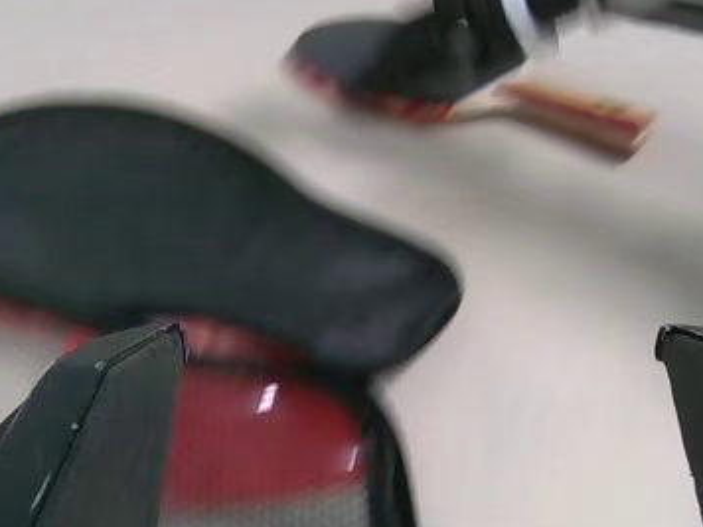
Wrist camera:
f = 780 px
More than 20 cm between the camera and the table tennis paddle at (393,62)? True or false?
true
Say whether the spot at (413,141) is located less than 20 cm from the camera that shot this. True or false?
false
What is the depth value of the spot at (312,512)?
26.1 cm
